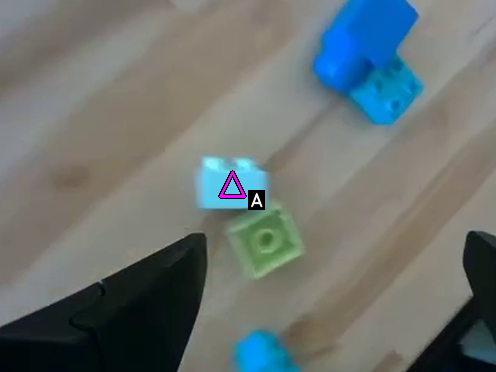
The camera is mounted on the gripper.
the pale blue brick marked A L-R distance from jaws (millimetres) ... left by 46
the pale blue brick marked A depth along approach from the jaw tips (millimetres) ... 88
